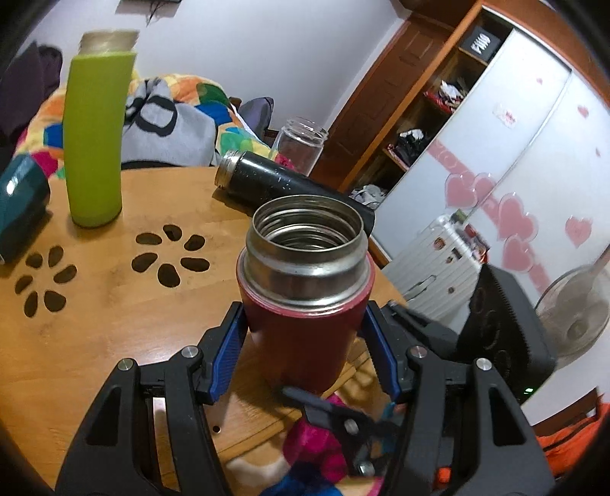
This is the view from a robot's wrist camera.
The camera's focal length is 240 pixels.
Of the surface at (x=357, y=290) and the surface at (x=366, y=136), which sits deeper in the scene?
surface at (x=366, y=136)
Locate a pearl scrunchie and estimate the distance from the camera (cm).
No pearl scrunchie visible.
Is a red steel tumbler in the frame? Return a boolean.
True
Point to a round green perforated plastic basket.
Round green perforated plastic basket not visible.
